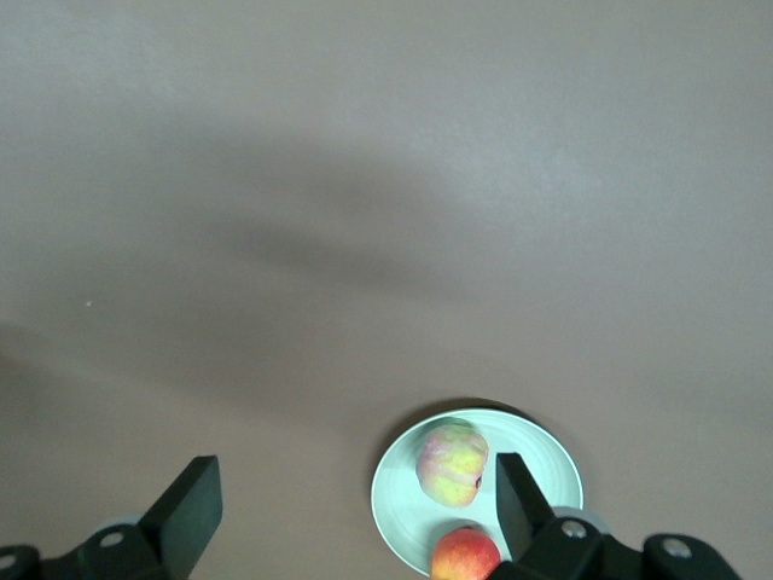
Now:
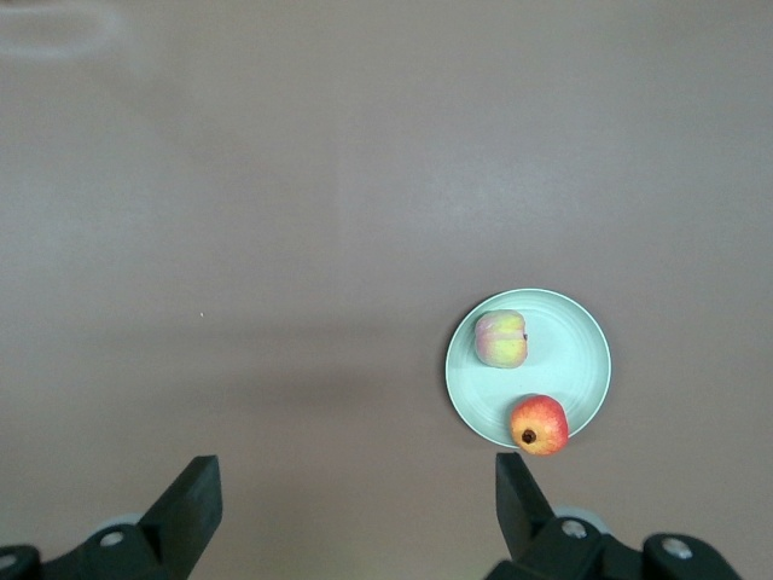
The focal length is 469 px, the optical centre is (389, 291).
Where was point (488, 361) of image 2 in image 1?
[425, 491]
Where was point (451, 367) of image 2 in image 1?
[383, 467]
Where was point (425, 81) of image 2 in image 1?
[470, 87]
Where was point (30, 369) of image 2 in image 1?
out of view
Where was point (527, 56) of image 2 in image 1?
[629, 98]
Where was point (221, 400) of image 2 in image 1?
[95, 410]
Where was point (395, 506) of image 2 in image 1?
out of view
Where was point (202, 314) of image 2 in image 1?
[88, 304]
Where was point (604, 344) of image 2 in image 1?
[577, 503]
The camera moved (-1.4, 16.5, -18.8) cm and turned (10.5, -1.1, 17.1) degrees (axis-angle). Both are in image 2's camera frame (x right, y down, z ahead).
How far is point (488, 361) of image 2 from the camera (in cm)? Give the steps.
In image 1: (425, 491)
Lens distortion: small
With the camera's turn undone = (425, 491) rotated by (-10.5, 1.1, -17.1) degrees = (515, 578)
Parallax in y = 578 − 361 = 217 px
Pixels from centre = 578 − 291 = 287 px
Depth = (focal length × move down − pixels from centre × move ahead) / parallax = (469 × 16.5 − 287 × (-18.8)) / 217 = (7738.5 − (-5395.6)) / 217 = 13134.1 / 217 = 60.5 cm
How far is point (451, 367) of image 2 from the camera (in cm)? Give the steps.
In image 1: (383, 467)
Lens distortion: small
With the camera's turn undone = (383, 467) rotated by (-10.5, 1.1, -17.1) degrees = (462, 564)
Parallax in y = 564 − 367 = 197 px
Pixels from centre = 564 − 291 = 273 px
Depth = (focal length × move down − pixels from centre × move ahead) / parallax = (469 × 16.5 − 273 × (-18.8)) / 197 = (7738.5 − (-5132.4)) / 197 = 12870.9 / 197 = 65.3 cm
